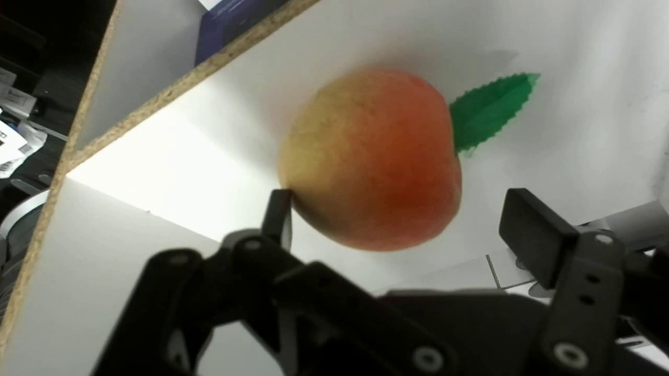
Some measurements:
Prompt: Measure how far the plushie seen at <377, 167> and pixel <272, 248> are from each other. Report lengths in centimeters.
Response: approx 5.5 cm

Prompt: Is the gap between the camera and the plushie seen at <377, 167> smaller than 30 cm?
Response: Yes.

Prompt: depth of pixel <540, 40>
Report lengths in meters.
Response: Around 0.167 m.

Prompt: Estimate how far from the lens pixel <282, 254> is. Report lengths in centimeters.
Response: Somewhere near 10.7 cm.

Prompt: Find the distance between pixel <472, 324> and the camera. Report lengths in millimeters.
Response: That's 84 mm.

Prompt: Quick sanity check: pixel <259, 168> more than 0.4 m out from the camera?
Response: No.

